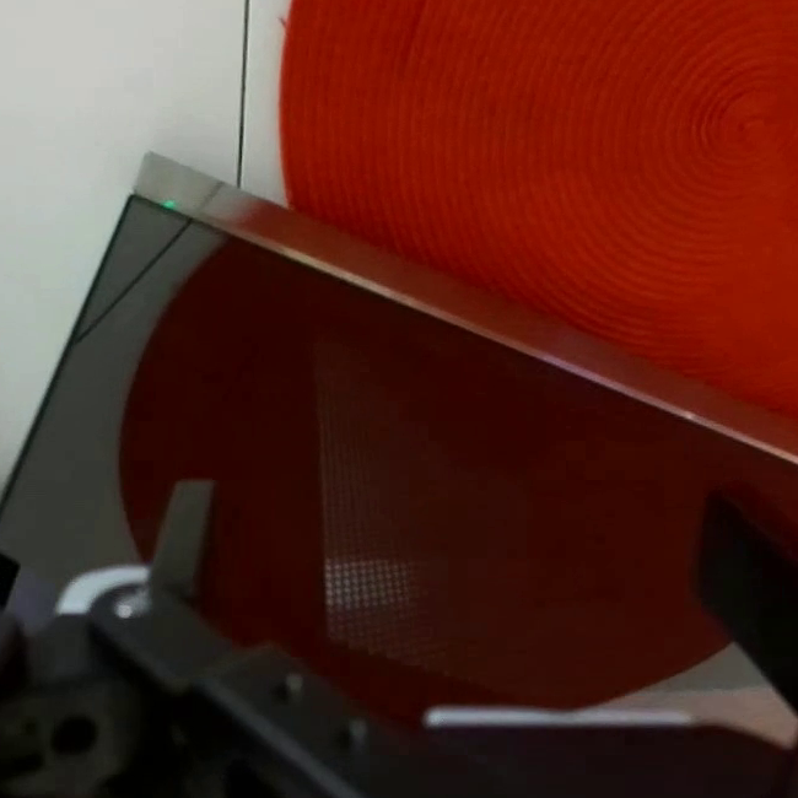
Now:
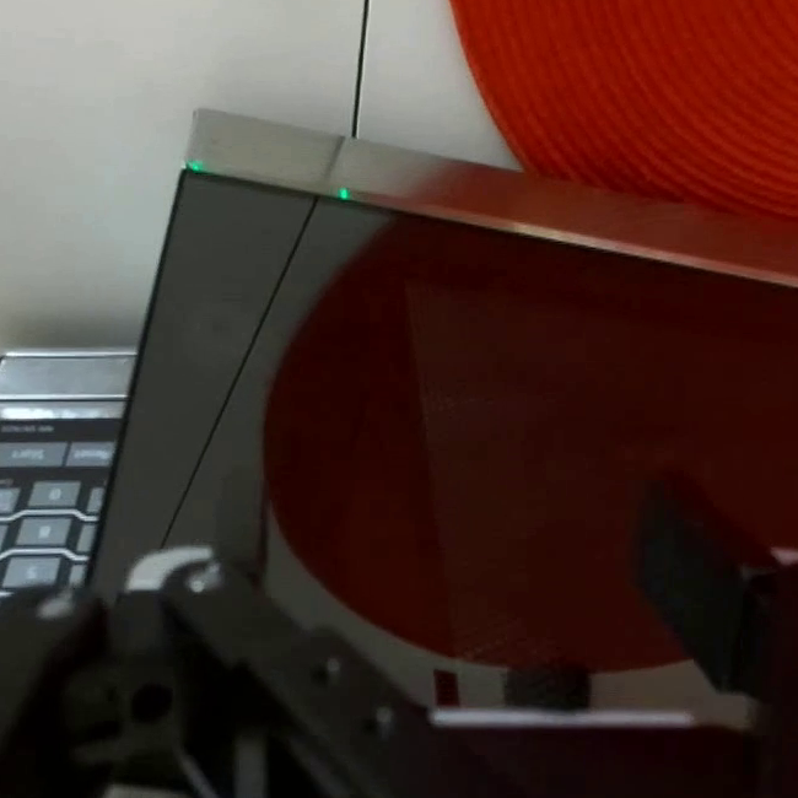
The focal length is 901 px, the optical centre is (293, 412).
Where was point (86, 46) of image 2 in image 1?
[10, 272]
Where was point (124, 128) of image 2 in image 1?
[41, 333]
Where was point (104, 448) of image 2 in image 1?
hidden
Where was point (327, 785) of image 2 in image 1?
on the gripper
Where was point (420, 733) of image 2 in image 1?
on the gripper
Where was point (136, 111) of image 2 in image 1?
[51, 320]
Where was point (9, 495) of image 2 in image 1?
out of view
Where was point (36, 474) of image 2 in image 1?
out of view
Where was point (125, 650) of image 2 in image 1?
on the gripper
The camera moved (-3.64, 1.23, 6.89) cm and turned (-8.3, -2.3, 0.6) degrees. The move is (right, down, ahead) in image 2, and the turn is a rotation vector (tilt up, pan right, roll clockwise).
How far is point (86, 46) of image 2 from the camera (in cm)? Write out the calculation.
Same point in image 1: (10, 272)
Lens distortion: small
With the camera's turn undone = (10, 272) rotated by (8.3, 2.3, -0.6) degrees = (38, 140)
Disparity in y = 140 - 46 = 94 px
Pixels from centre = 140 - 412 = -272 px
Depth = (focal length * move down - pixels from centre * move ahead) / disparity = (901 * 1.23 - (-272) * 6.89) / 94 = (1108.23 - (-1874.08)) / 94 = 2982.31 / 94 = 31.7 cm
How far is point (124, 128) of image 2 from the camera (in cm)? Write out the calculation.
Same point in image 1: (41, 333)
Lens distortion: small
With the camera's turn undone = (41, 333) rotated by (8.3, 2.3, -0.6) degrees = (73, 203)
Disparity in y = 203 - 128 = 75 px
Pixels from centre = 203 - 412 = -209 px
Depth = (focal length * move down - pixels from centre * move ahead) / disparity = (901 * 1.23 - (-209) * 6.89) / 75 = (1108.23 - (-1440.01)) / 75 = 2548.24 / 75 = 34.0 cm
